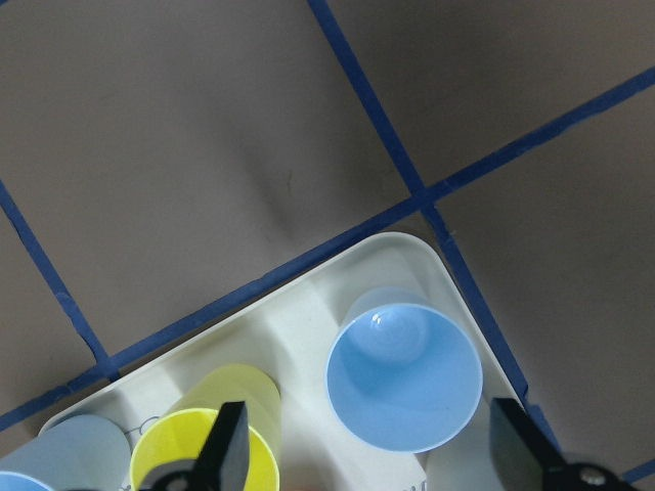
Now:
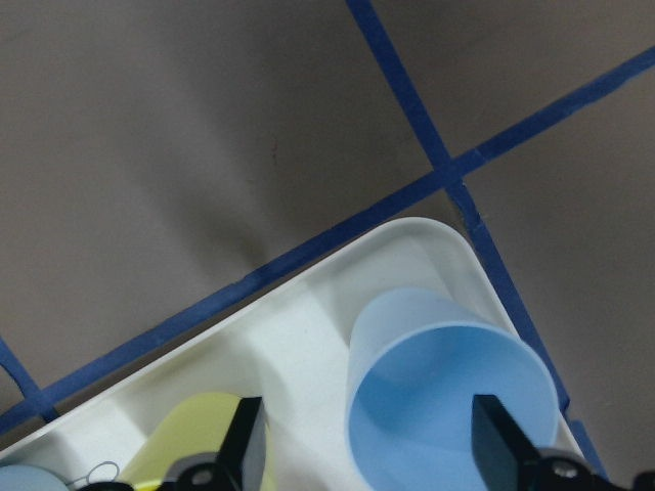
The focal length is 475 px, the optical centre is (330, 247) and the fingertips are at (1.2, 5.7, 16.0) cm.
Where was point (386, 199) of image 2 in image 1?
[373, 218]
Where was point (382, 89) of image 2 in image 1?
[371, 134]
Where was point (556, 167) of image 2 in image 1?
[510, 195]
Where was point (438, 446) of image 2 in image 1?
[407, 408]
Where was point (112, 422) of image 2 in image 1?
[160, 385]
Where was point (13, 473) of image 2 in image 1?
[85, 421]
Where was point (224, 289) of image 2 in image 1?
[249, 284]
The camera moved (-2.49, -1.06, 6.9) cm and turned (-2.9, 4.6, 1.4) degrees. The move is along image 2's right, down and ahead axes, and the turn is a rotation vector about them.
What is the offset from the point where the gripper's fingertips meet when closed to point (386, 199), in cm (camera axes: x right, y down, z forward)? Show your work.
Same point in image 1: (373, 218)
Lens distortion: small
Without the rotation = (373, 218) rotated by (2.9, -4.6, -1.4) degrees = (334, 193)
Shift in x = 334 − 386 = -52 px
Pixels from centre = 334 − 330 = 4 px
Depth = (focal length × move right − pixels from centre × move ahead) ÷ shift = (475 × (-2.49) − 4 × 6.9) ÷ (-52) = (-1182.75 − 27.6) ÷ (-52) = -1210.35 ÷ (-52) = 23.3 cm
Right of the camera = (x − centre x) × depth ÷ focal length = (386 − 330) × 23.3 ÷ 475 = 2.7 cm
Down from the camera = (y − centre y) × depth ÷ focal length = (199 − 247) × 23.3 ÷ 475 = -2.4 cm
Offset = (right, down, depth) − fingertips = (2.7, -2.4, 23.3) − (1.2, 5.7, 16.0) = (1.5, -8.1, 7.3) cm
Between the fingers? no
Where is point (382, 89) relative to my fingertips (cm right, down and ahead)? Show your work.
Same point in image 1: (371, 134)
Lens distortion: small
Without the rotation = (371, 134) rotated by (2.9, -4.6, -1.4) degrees = (330, 108)
Shift in x = 330 − 382 = -52 px
Pixels from centre = 330 − 330 = 0 px
Depth = (focal length × move right − pixels from centre × move ahead) ÷ shift = (475 × (-2.49) − 0 × 6.9) ÷ (-52) = (-1182.75 − 0) ÷ (-52) = -1182.75 ÷ (-52) = 22.7 cm
Right of the camera = (x − centre x) × depth ÷ focal length = (382 − 330) × 22.7 ÷ 475 = 2.5 cm
Down from the camera = (y − centre y) × depth ÷ focal length = (89 − 247) × 22.7 ÷ 475 = -7.6 cm
Offset = (right, down, depth) − fingertips = (2.5, -7.6, 22.7) − (1.2, 5.7, 16.0) = (1.3, -13.3, 6.7) cm
Between the fingers? no
